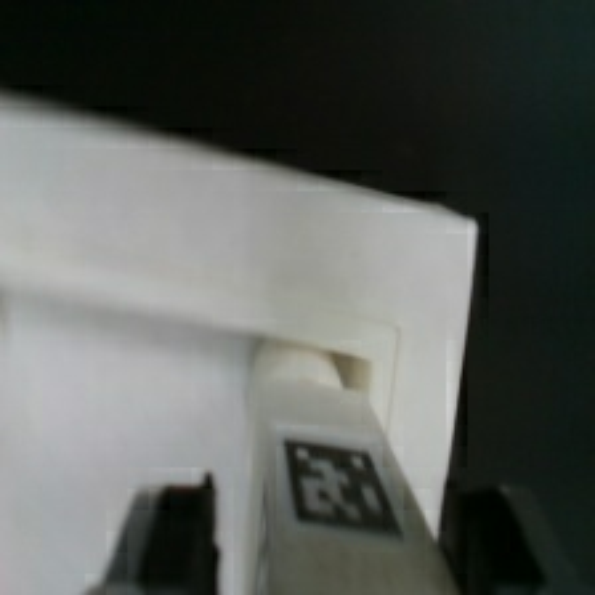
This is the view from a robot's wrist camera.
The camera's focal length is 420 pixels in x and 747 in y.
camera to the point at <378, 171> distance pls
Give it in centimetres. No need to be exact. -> 15 cm.
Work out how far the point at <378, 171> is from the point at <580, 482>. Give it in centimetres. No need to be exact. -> 11 cm.
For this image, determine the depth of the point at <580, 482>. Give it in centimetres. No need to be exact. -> 17 cm.
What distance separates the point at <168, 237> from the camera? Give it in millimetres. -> 114 mm.
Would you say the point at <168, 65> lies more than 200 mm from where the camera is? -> No.
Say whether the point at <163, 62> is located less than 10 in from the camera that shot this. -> Yes.
